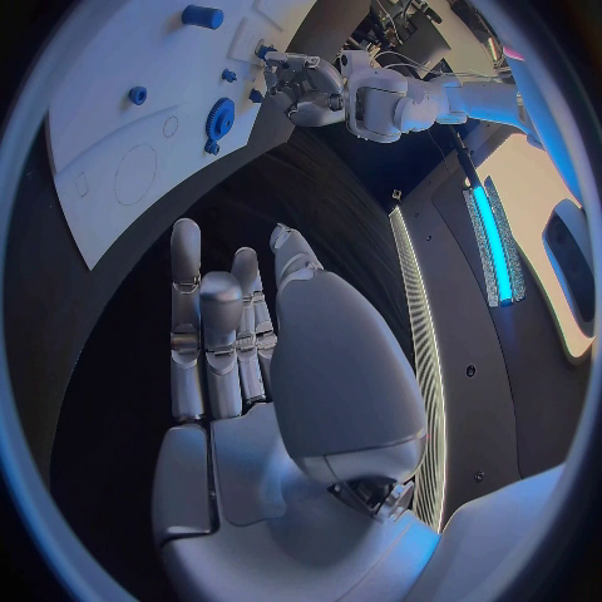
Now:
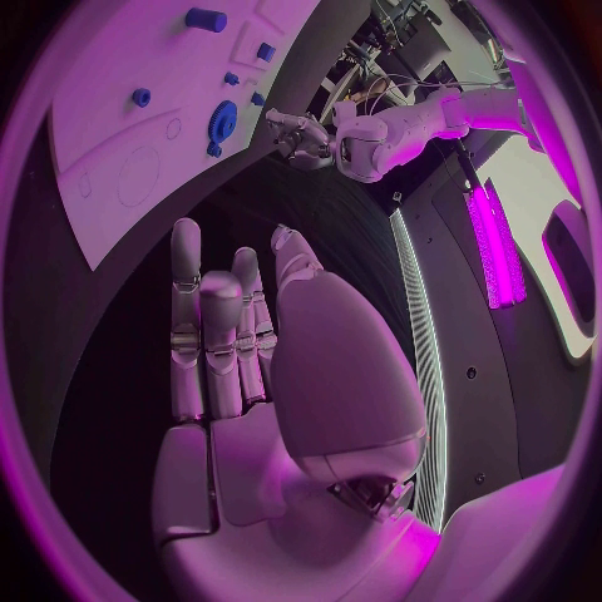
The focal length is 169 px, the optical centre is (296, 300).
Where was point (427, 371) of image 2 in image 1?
[426, 371]
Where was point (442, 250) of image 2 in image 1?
[441, 248]
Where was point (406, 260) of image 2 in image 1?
[406, 258]
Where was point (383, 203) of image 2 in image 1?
[382, 201]
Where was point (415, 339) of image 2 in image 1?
[415, 338]
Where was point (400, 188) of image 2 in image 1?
[400, 186]
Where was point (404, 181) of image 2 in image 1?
[404, 177]
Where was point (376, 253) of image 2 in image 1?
[376, 252]
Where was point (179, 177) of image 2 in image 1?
[177, 175]
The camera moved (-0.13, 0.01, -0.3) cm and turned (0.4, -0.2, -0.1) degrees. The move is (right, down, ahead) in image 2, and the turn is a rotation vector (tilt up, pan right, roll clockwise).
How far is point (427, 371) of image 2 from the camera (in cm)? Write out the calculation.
Match in image 1: (426, 371)
Lens distortion: too large to triangulate
Estimated depth ≈ 117.0 cm
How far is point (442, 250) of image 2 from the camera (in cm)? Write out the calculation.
Match in image 1: (441, 248)
Lens distortion: too large to triangulate
Estimated depth ≈ 148.7 cm
